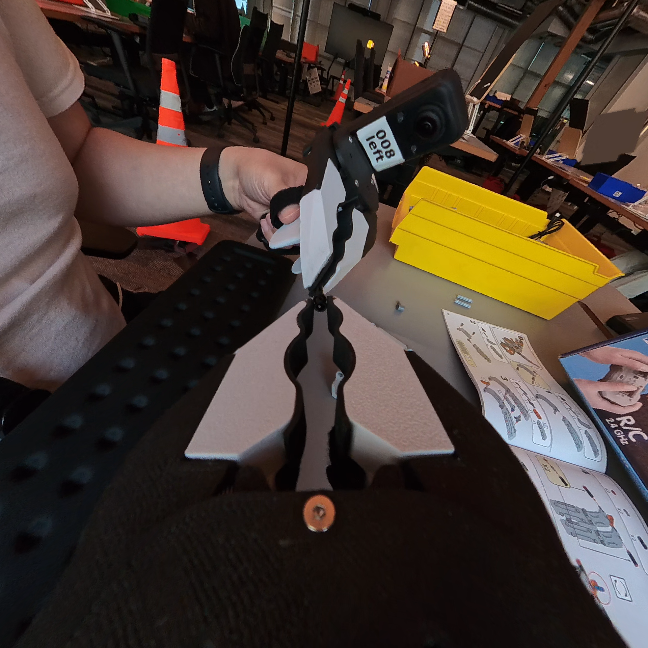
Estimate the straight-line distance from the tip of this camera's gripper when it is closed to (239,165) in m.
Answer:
0.19

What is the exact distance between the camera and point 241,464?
0.206 feet

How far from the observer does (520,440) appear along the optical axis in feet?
0.79

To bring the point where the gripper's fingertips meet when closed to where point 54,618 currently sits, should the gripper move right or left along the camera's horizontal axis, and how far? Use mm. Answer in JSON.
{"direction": "left", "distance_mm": 40}

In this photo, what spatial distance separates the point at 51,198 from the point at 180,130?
1.35 m

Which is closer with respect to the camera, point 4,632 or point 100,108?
point 4,632

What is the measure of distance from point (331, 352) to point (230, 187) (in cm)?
19.5

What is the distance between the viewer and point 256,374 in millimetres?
87

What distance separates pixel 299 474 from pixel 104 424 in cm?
12.1

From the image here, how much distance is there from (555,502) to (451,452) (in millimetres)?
229

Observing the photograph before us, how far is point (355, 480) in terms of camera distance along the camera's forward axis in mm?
190

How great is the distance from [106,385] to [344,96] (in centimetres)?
524.2

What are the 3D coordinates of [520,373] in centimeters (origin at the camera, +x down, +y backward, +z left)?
(5.5, -30.7, -22.2)

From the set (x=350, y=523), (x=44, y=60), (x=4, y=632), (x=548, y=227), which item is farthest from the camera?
(x=548, y=227)

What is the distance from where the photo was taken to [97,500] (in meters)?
0.13

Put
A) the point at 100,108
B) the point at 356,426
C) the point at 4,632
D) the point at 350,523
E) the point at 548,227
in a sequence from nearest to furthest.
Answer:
the point at 350,523, the point at 356,426, the point at 4,632, the point at 548,227, the point at 100,108

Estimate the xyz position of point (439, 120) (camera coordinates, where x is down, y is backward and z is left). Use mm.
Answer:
(-146, -196, -83)

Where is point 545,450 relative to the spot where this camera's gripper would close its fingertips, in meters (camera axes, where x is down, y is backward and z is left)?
(0.127, -0.091, -0.201)

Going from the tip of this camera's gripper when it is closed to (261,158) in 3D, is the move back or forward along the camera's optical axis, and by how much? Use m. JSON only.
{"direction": "forward", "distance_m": 0.100}

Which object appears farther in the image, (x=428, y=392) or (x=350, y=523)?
(x=428, y=392)

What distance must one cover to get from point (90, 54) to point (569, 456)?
124.19 inches

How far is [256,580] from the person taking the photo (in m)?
0.04

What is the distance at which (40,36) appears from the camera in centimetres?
22.0

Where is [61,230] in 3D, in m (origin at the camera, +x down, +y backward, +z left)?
(-0.073, -0.212, 0.204)

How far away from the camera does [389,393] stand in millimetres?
80

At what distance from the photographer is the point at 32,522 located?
0.399ft
